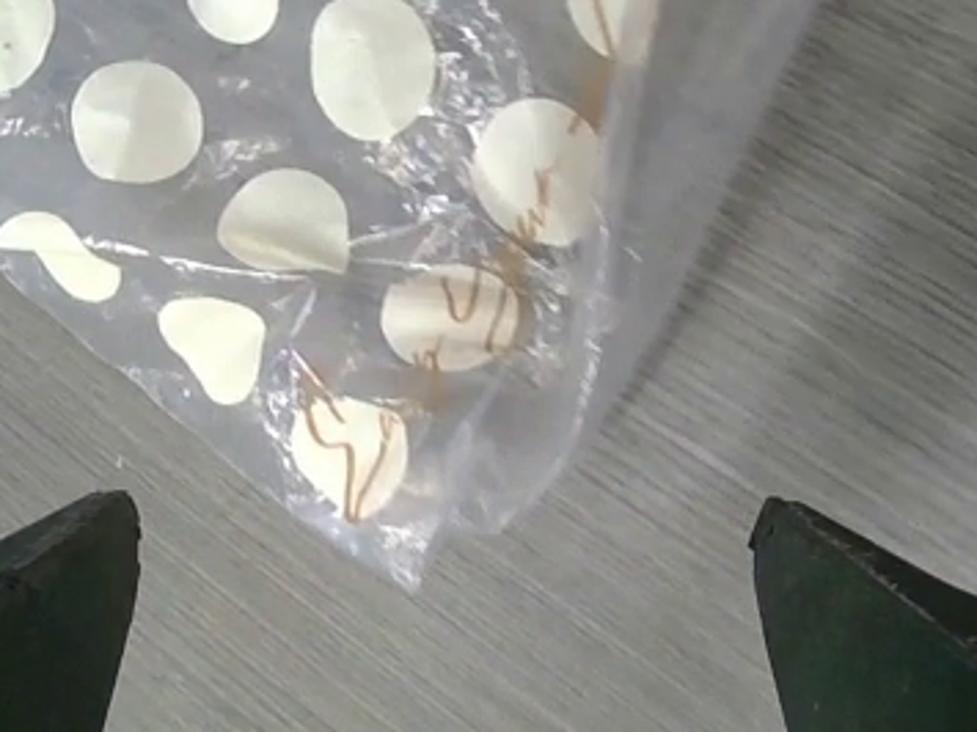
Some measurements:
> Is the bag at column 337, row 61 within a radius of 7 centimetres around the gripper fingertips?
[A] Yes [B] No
B
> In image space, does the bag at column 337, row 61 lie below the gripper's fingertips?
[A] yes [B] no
B
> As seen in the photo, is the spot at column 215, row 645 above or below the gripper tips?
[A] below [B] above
A
